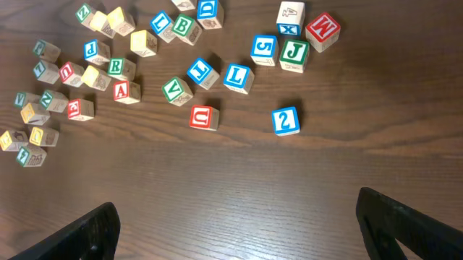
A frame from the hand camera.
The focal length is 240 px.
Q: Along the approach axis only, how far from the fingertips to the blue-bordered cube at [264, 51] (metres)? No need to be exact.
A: 0.24
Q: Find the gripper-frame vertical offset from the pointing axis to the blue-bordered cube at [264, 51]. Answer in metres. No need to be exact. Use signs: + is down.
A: -0.04
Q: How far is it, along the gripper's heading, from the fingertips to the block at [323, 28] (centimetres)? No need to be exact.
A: 24
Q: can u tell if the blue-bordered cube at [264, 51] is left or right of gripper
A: right
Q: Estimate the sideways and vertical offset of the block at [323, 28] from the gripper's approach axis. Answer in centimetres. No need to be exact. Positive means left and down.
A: [-11, -6]
